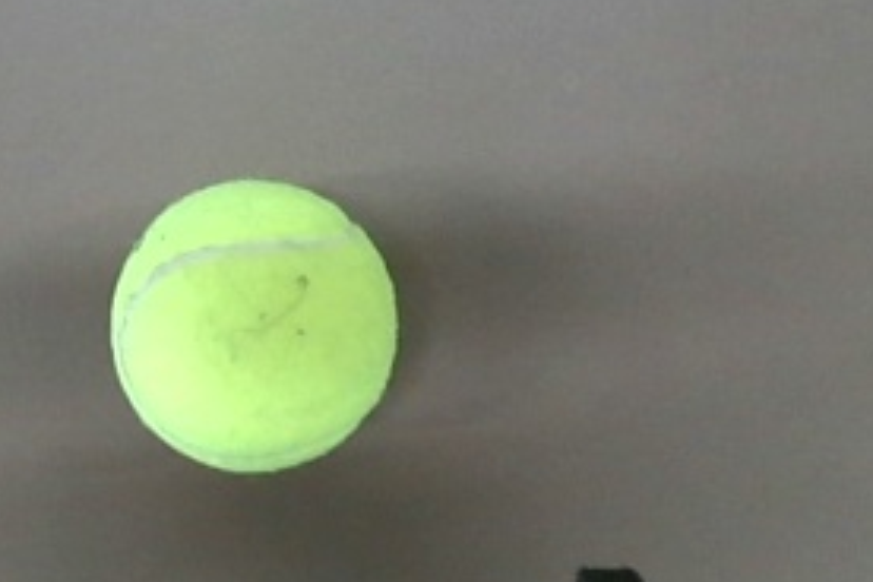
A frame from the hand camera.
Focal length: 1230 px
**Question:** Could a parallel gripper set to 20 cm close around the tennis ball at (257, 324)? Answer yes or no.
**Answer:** Yes

